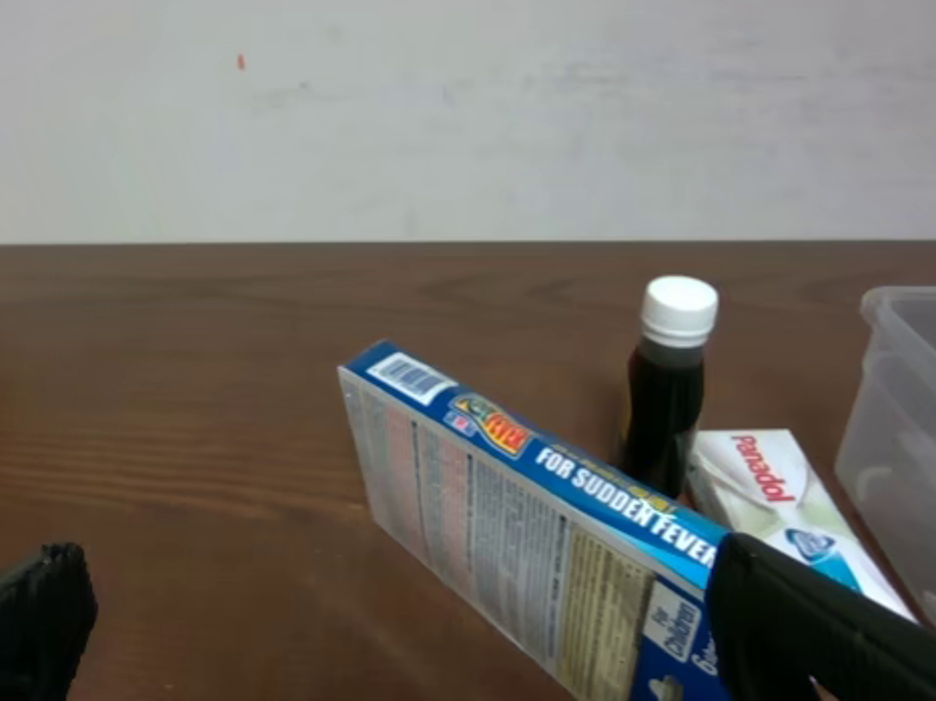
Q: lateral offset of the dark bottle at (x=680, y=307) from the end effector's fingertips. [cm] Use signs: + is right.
12.5
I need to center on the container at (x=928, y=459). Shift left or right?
right
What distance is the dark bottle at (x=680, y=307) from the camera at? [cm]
27.2
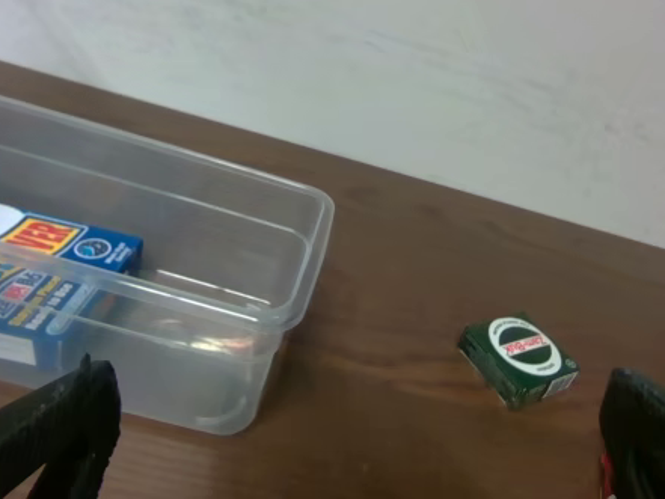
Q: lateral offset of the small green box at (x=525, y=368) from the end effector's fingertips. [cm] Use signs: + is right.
11.3
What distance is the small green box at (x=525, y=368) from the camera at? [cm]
33.5
